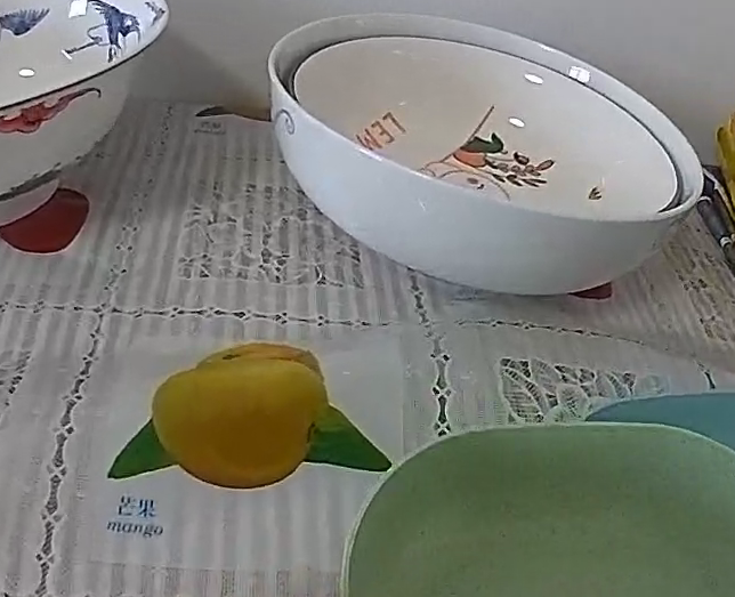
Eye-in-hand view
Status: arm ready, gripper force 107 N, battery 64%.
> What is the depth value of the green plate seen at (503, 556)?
Somewhere near 159 millimeters.
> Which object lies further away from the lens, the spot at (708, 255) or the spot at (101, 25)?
The spot at (708, 255) is more distant.
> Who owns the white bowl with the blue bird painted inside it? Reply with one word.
Unknown
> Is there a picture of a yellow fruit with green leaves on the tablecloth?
Yes, a yellow fruit with green leaves is printed on the tablecloth.
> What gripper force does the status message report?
The status message reports a gripper force of 107 N.
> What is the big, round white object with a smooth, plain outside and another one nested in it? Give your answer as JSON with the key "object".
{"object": "bowl"}
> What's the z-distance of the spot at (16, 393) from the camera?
Looks like 217 millimeters.
